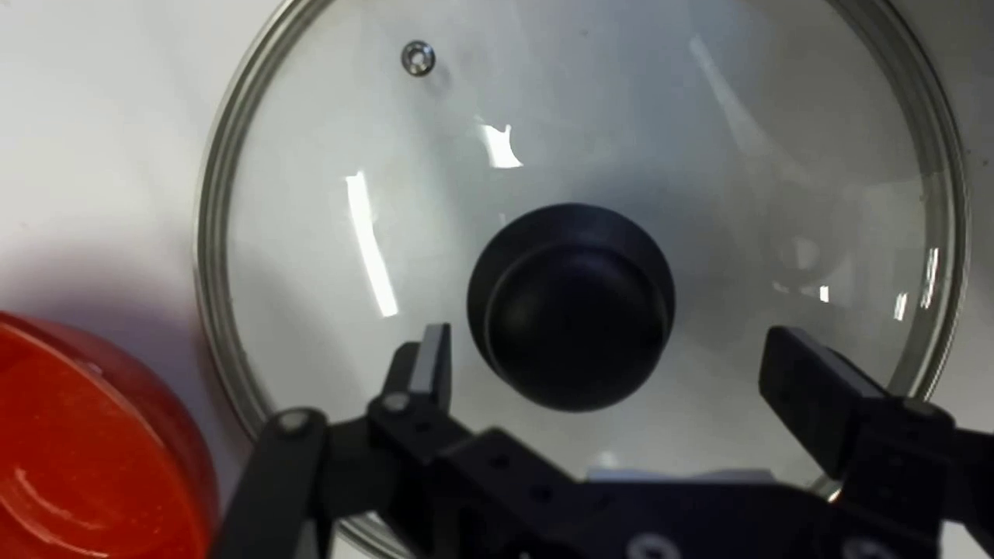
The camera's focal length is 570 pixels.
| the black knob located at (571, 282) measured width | 0.056 m |
